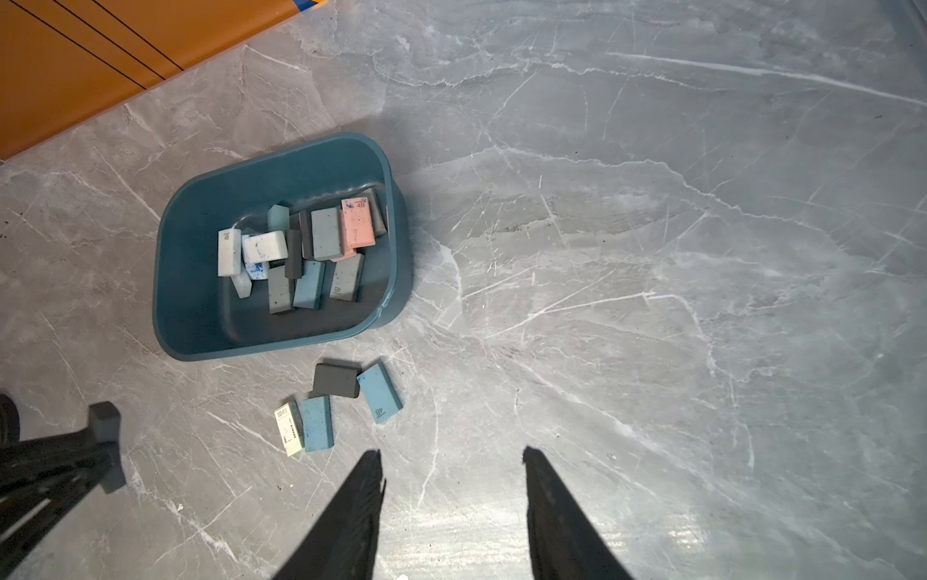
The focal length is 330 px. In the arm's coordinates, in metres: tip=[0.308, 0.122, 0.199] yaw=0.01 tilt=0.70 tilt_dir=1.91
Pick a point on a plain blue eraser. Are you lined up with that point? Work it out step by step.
Plain blue eraser: at (384, 403)
Spot straight below the gripper: (514, 392)
Gap right in the picture ~ -0.113 m
Gap up in the picture ~ -0.012 m
Picture right, in the arm's axes = (cos(yaw), sin(yaw)) = (cos(0.01), sin(0.01)) = (1.000, 0.010)
Picture up, in the arm's axes = (-sin(yaw), cos(yaw)) = (-0.010, 1.000)
Move = gap right * picture right + gap up * picture up = -0.113 * (1.000, 0.010) + (-0.012) * (-0.010, 1.000) = (-0.113, -0.013) m
Goal = tip + move = (0.308, 0.122) + (-0.113, -0.013) = (0.195, 0.109) m
Distance to move = sqrt((-0.113)**2 + (-0.013)**2) = 0.114 m
Lined up (within 0.02 m)? 0.114 >= 0.02, so no
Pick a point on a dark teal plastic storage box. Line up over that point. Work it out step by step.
Dark teal plastic storage box: at (207, 325)
Spot straight below the gripper: (514, 392)
Gap right in the picture ~ -0.307 m
Gap up in the picture ~ 0.053 m
Picture right, in the arm's axes = (cos(yaw), sin(yaw)) = (cos(0.01), sin(0.01)) = (1.000, 0.010)
Picture up, in the arm's axes = (-sin(yaw), cos(yaw)) = (-0.010, 1.000)
Move = gap right * picture right + gap up * picture up = -0.307 * (1.000, 0.010) + 0.053 * (-0.010, 1.000) = (-0.308, 0.050) m
Goal = tip + move = (0.308, 0.122) + (-0.308, 0.050) = (0.000, 0.172) m
Distance to move = sqrt((-0.308)**2 + 0.050**2) = 0.312 m
Lined up before the move (within 0.02 m)? 0.312 >= 0.02, so no
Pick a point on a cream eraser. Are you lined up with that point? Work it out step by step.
Cream eraser: at (262, 248)
Spot straight below the gripper: (514, 392)
Gap right in the picture ~ -0.235 m
Gap up in the picture ~ 0.120 m
Picture right, in the arm's axes = (cos(yaw), sin(yaw)) = (cos(0.01), sin(0.01)) = (1.000, 0.010)
Picture up, in the arm's axes = (-sin(yaw), cos(yaw)) = (-0.010, 1.000)
Move = gap right * picture right + gap up * picture up = -0.235 * (1.000, 0.010) + 0.120 * (-0.010, 1.000) = (-0.236, 0.118) m
Goal = tip + move = (0.308, 0.122) + (-0.236, 0.118) = (0.072, 0.240) m
Distance to move = sqrt((-0.236)**2 + 0.118**2) = 0.264 m
Lined up (within 0.02 m)? 0.264 >= 0.02, so no
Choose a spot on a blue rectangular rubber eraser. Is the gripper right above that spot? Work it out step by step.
Blue rectangular rubber eraser: at (307, 297)
Spot straight below the gripper: (514, 392)
Gap right in the picture ~ -0.199 m
Gap up in the picture ~ 0.079 m
Picture right, in the arm's axes = (cos(yaw), sin(yaw)) = (cos(0.01), sin(0.01)) = (1.000, 0.010)
Picture up, in the arm's axes = (-sin(yaw), cos(yaw)) = (-0.010, 1.000)
Move = gap right * picture right + gap up * picture up = -0.199 * (1.000, 0.010) + 0.079 * (-0.010, 1.000) = (-0.200, 0.077) m
Goal = tip + move = (0.308, 0.122) + (-0.200, 0.077) = (0.108, 0.199) m
Distance to move = sqrt((-0.200)**2 + 0.077**2) = 0.214 m
Lined up (within 0.02 m)? 0.214 >= 0.02, so no
